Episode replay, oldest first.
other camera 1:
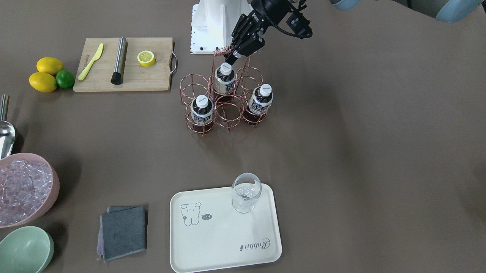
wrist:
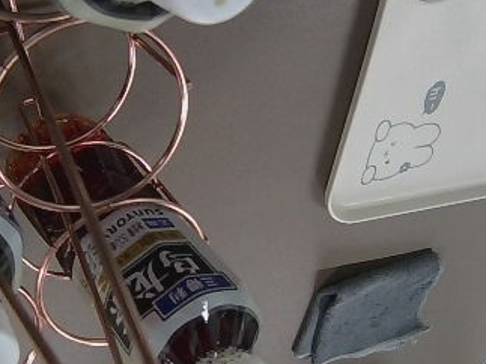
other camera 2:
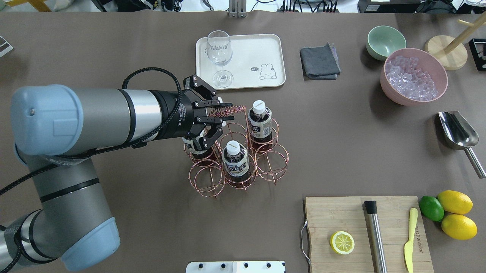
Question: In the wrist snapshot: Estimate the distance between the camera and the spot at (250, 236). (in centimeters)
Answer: Close to 54.9 cm.

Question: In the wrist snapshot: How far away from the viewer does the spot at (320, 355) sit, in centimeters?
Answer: About 68.2 cm from the camera.

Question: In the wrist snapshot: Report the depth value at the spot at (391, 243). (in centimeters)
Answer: That's 63.3 cm.

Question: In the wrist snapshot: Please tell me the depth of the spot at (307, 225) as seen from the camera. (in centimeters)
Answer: That's 56.9 cm.

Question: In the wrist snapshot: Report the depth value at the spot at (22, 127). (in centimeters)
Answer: 40.8 cm or so.

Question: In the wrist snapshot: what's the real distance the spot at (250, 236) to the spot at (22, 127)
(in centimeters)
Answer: The distance is about 21.0 cm.

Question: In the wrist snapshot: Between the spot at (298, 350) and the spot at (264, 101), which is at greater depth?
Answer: The spot at (298, 350), I'd say.

